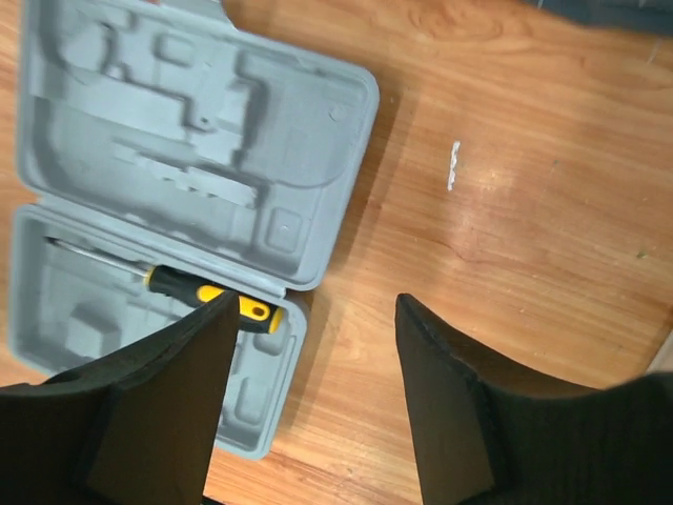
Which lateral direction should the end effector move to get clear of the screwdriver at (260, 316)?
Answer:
right
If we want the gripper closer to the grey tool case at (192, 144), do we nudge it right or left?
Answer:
left
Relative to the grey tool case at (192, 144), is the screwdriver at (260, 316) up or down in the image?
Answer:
down
